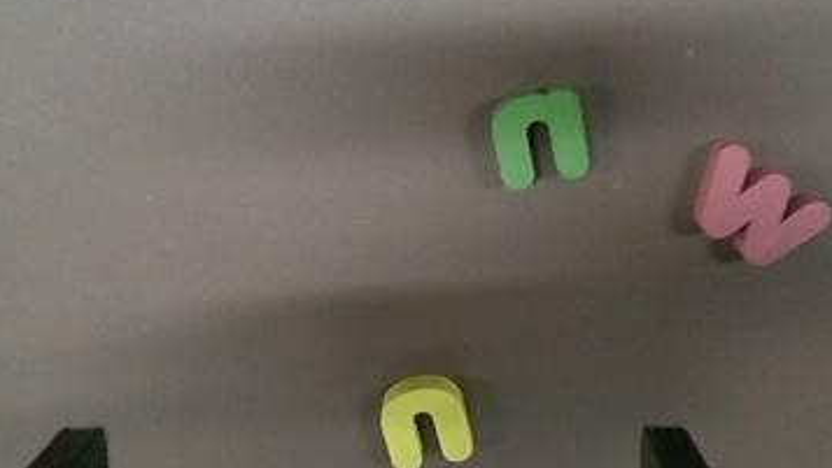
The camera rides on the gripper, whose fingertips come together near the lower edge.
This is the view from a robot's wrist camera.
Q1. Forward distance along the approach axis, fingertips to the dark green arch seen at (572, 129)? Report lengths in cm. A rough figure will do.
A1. 7 cm

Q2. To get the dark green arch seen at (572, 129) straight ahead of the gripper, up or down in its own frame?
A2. up

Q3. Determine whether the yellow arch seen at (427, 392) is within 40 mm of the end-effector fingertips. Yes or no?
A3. no

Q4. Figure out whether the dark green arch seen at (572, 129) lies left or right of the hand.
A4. right

